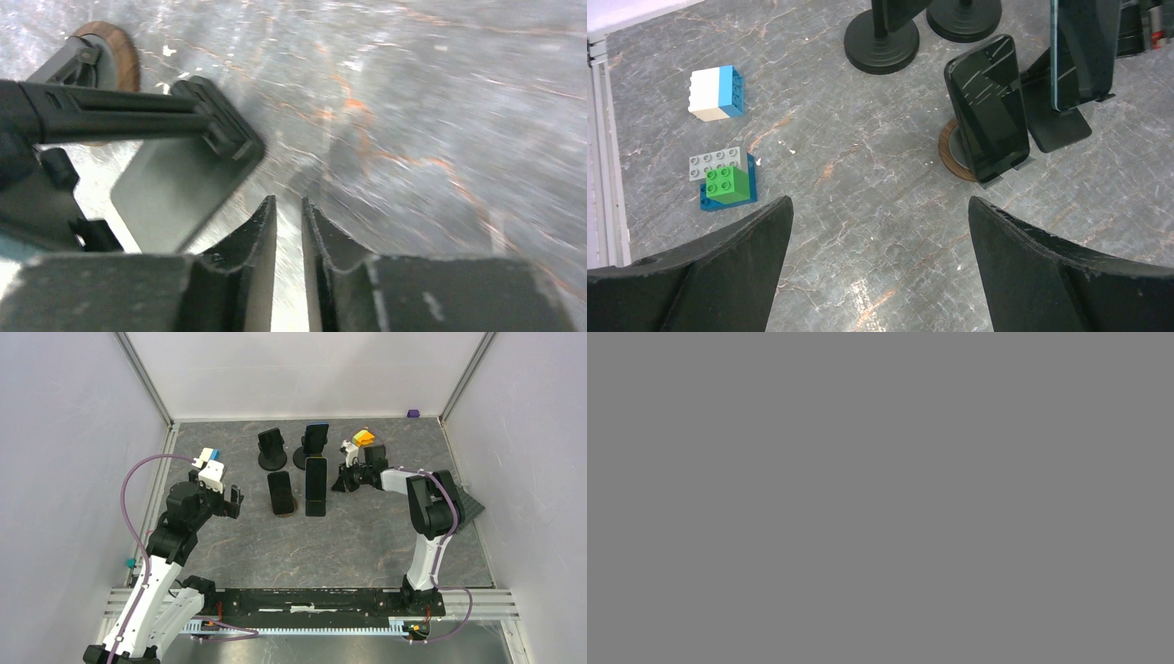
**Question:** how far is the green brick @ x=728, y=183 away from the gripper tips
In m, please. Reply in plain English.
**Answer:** Close to 0.254 m.

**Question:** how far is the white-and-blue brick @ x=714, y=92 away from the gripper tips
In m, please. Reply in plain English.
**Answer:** Close to 0.361 m.

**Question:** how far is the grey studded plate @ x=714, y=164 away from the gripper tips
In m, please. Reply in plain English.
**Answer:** Close to 0.294 m.

